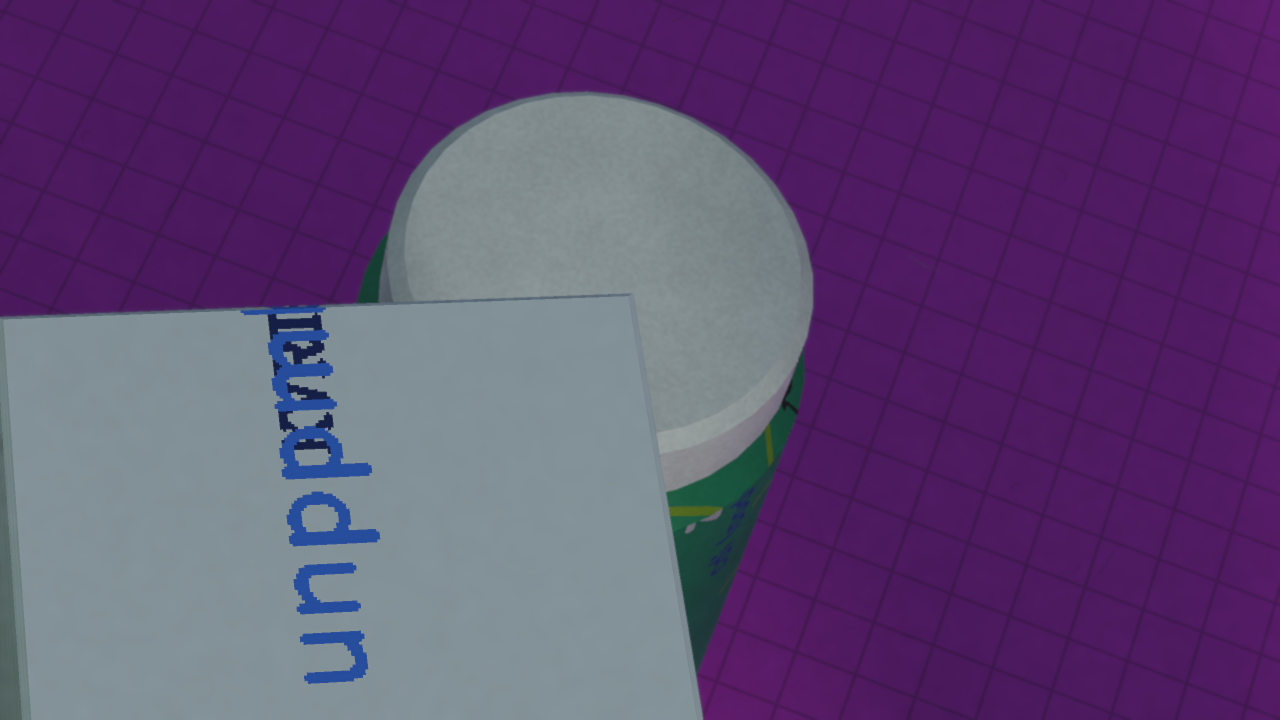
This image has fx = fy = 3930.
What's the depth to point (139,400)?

15.0 in

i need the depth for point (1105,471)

25.6 in

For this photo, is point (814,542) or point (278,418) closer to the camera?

Point (278,418)

